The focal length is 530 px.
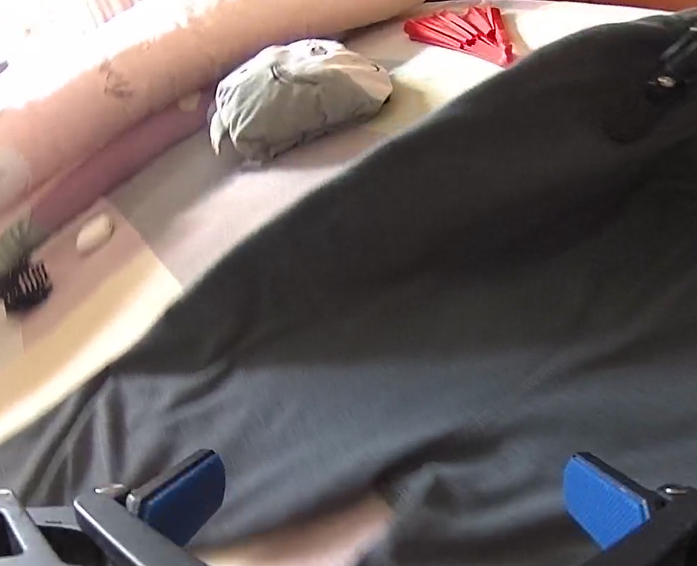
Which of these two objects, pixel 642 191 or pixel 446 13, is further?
pixel 446 13

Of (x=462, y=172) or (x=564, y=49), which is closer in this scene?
(x=564, y=49)

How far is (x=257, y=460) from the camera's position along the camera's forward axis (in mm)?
258

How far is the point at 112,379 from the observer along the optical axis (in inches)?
14.09

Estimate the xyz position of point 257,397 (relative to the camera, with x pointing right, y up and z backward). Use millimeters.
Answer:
(-53, -65, -294)

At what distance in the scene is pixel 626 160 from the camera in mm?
239

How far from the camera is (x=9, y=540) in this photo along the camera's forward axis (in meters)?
0.07

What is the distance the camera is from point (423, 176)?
0.845ft

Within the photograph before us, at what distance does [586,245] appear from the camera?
27.1 cm

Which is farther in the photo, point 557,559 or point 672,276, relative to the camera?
point 672,276

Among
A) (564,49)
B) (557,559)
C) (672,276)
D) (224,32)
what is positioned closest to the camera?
(557,559)

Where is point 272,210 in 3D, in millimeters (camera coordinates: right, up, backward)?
(-68, 64, -461)

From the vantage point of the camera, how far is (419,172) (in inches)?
10.12

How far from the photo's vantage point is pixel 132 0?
1936 mm

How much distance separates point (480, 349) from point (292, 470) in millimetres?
110

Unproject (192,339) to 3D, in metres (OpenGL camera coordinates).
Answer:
(-0.102, -0.035, -0.335)

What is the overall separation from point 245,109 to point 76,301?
0.855ft

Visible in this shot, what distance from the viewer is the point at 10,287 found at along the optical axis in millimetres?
519

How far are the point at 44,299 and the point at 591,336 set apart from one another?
1.825 ft

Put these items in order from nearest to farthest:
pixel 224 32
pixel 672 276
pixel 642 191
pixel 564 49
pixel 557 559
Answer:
pixel 557 559 → pixel 564 49 → pixel 672 276 → pixel 642 191 → pixel 224 32

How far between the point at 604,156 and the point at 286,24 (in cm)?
64.7

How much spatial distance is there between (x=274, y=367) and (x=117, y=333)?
0.18 metres

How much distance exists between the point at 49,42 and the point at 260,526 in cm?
244.9
